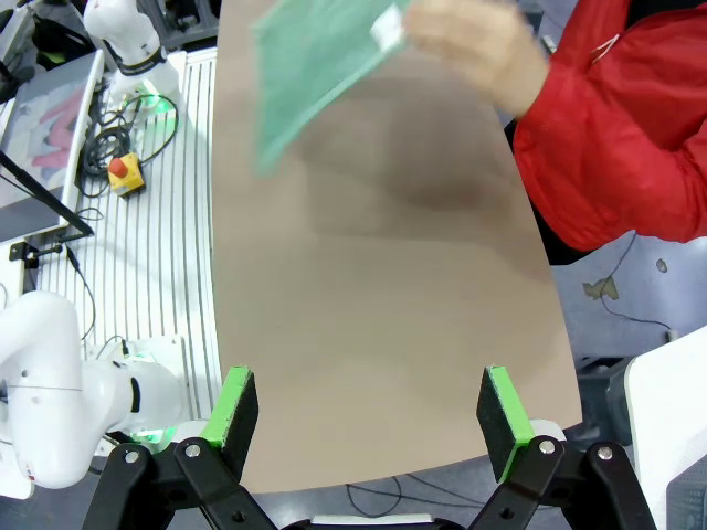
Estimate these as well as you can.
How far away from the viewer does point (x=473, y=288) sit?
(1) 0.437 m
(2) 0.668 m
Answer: (2) 0.668 m
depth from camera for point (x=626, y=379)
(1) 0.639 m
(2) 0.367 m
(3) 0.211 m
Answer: (1) 0.639 m
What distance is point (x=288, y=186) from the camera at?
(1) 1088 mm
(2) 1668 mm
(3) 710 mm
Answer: (3) 710 mm
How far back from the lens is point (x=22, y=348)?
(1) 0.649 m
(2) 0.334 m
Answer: (2) 0.334 m
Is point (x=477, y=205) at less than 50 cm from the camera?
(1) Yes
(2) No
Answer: (2) No
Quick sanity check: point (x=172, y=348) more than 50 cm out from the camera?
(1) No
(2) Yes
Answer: (2) Yes
